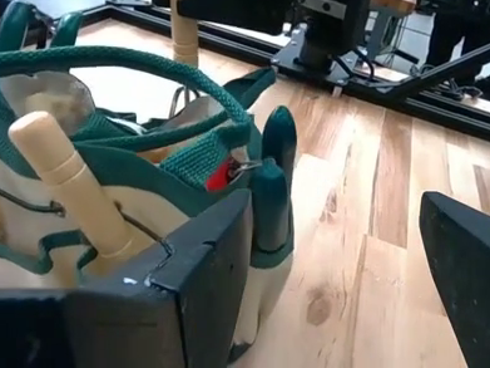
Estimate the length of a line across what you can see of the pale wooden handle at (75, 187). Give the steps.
Physical size ≈ 1.5 cm
Edges: (58, 200), (93, 175)
Apparent size = √((93 − 58)² + (200 − 175)²) = 43 px
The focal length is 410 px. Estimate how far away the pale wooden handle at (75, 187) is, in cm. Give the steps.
Distance = focal length × physical size / apparent size = 410 × 1.5 / 43 = 14.3 cm
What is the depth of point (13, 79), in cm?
14.9
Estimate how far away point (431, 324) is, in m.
0.327
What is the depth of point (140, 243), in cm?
16.4
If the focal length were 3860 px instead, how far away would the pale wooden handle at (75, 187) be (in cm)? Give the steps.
Distance = focal length × physical size / apparent size = 3860 × 1.5 / 43 = 134.7 cm
